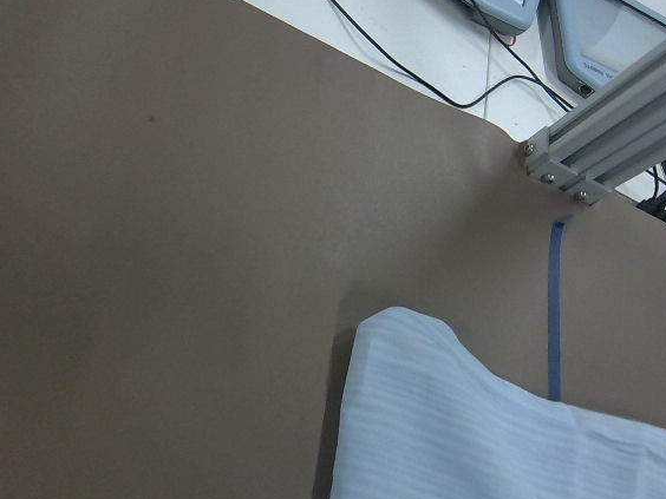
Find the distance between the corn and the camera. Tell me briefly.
I'd need a view that shows the corn, and this one doesn't.
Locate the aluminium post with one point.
x=624, y=111
